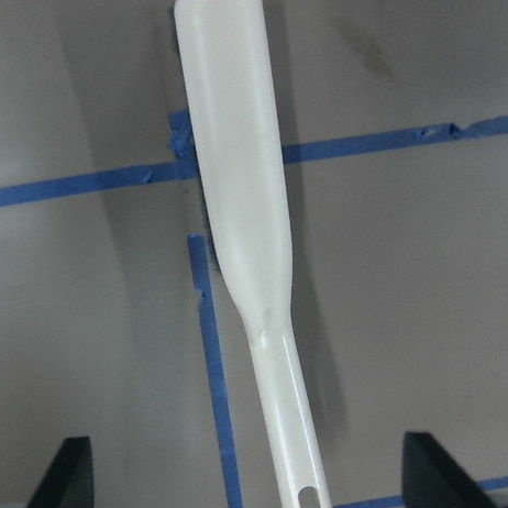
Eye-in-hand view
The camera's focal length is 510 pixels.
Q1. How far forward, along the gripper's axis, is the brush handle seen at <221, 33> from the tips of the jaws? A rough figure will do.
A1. 7 centimeters

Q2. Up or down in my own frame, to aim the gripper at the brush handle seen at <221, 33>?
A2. up

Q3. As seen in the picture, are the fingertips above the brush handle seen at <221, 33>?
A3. no

